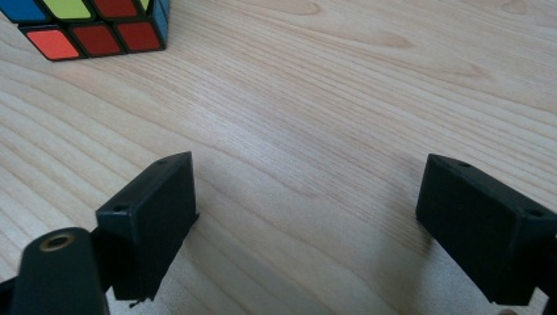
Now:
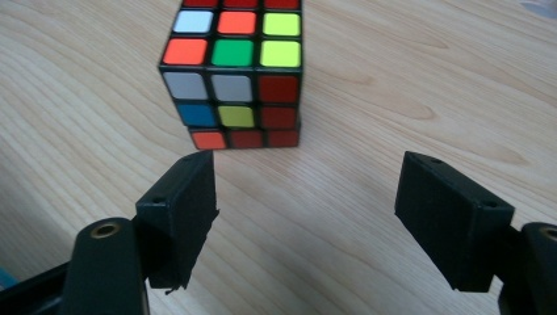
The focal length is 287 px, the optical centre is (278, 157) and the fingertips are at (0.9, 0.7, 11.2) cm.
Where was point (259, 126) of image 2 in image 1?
[99, 16]
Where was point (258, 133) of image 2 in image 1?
[105, 29]
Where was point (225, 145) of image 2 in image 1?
[77, 51]
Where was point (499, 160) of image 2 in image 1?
[383, 45]
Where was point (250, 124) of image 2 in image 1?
[86, 13]
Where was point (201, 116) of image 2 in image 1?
[24, 5]
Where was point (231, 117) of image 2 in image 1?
[59, 4]
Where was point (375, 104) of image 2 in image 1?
[256, 4]
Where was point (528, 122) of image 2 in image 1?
[418, 9]
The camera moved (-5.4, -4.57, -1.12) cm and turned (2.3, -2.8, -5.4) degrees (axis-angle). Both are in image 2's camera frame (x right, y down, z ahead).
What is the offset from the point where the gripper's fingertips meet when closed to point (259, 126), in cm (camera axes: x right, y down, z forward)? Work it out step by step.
In image 1: (99, 16)
Lens distortion: small
With the camera's turn undone = (99, 16) rotated by (-2.3, 2.8, 5.4) degrees = (134, 19)
Parallax in x = 134 - 259 = -125 px
Pixels from centre = 134 - 278 = -144 px
Depth = (focal length * move right - pixels from centre * move ahead) / parallax = (287 * (-5.4) - (-144) * (-1.12)) / (-125) = (-1549.8 - 161.28) / (-125) = -1711.08 / (-125) = 13.7 cm
Right of the camera = (x - centre x) * depth / focal length = (259 - 278) * 13.7 / 287 = -0.9 cm
Down from the camera = (y - centre y) * depth / focal length = (126 - 157) * 13.7 / 287 = -1.5 cm
From the fingertips = (right, down, depth) - fingertips = (-0.9, -1.5, 13.7) - (0.9, 0.7, 11.2) = (-1.8, -2.2, 2.5) cm
Between the fingers? no
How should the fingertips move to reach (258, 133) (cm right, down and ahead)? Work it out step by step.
In image 1: (105, 29)
Lens distortion: small
With the camera's turn undone = (105, 29) rotated by (-2.3, 2.8, 5.4) degrees = (138, 31)
Parallax in x = 138 - 258 = -120 px
Pixels from centre = 138 - 278 = -140 px
Depth = (focal length * move right - pixels from centre * move ahead) / parallax = (287 * (-5.4) - (-140) * (-1.12)) / (-120) = (-1549.8 - 156.8) / (-120) = -1706.6 / (-120) = 14.2 cm
Right of the camera = (x - centre x) * depth / focal length = (258 - 278) * 14.2 / 287 = -1.0 cm
Down from the camera = (y - centre y) * depth / focal length = (133 - 157) * 14.2 / 287 = -1.2 cm
From the fingertips = (right, down, depth) - fingertips = (-1.0, -1.2, 14.2) - (0.9, 0.7, 11.2) = (-1.9, -1.9, 3.0) cm
Between the fingers? no
